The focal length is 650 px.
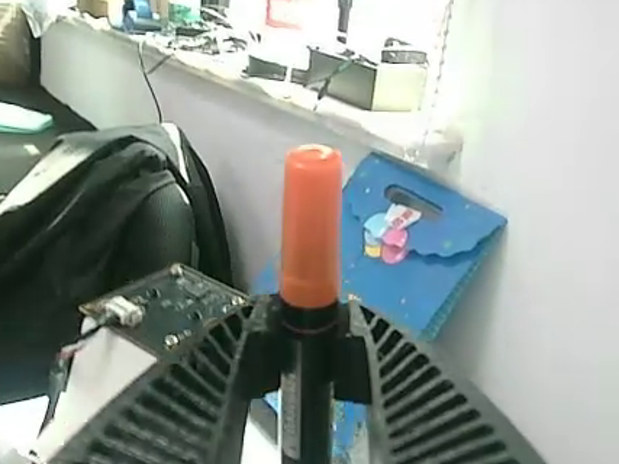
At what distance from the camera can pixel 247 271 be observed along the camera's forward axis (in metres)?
0.95

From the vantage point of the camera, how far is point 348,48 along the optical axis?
31.09 inches

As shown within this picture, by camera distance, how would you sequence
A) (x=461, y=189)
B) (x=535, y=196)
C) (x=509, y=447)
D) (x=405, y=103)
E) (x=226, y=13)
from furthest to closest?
(x=226, y=13)
(x=405, y=103)
(x=461, y=189)
(x=535, y=196)
(x=509, y=447)

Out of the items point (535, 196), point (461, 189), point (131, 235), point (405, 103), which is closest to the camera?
point (535, 196)

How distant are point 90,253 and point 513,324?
516 mm

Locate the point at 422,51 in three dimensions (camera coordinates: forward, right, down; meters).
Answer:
(0.726, 0.128, -0.205)

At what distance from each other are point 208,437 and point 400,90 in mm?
659

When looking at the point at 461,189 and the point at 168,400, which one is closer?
the point at 168,400

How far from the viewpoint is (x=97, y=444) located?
0.09 metres

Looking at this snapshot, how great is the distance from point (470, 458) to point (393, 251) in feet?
1.67

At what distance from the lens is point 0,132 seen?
4.673 ft

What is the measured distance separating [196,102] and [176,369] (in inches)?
38.20

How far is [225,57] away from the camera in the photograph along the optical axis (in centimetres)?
103.0

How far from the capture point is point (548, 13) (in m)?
0.50

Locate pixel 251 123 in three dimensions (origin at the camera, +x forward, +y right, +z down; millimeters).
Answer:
(898, -80, -148)

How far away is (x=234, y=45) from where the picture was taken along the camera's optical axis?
1096 mm

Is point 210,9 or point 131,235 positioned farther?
point 210,9

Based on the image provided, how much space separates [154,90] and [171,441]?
116.1cm

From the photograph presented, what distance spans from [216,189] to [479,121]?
52.9cm

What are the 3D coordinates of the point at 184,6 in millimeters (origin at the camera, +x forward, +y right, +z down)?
(1245, -237, -430)

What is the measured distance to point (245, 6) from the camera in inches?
47.77

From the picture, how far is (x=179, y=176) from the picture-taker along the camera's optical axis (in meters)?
0.86

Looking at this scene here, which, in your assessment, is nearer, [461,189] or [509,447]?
[509,447]
